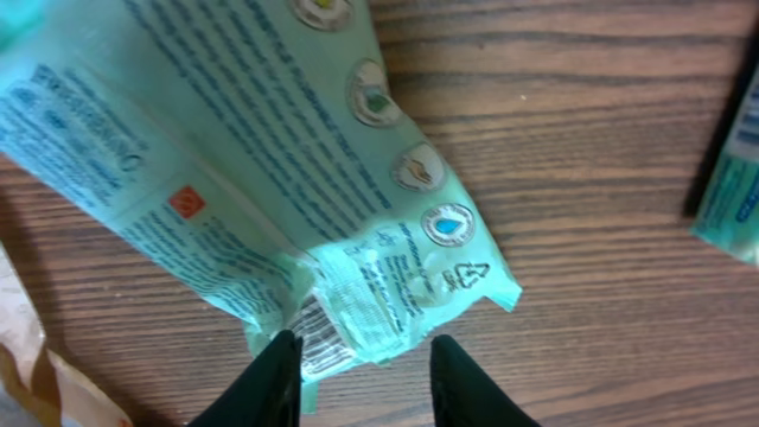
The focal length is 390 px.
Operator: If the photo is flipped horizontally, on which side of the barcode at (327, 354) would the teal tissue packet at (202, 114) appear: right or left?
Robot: right
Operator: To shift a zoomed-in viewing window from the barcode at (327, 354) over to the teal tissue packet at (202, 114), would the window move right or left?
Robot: left
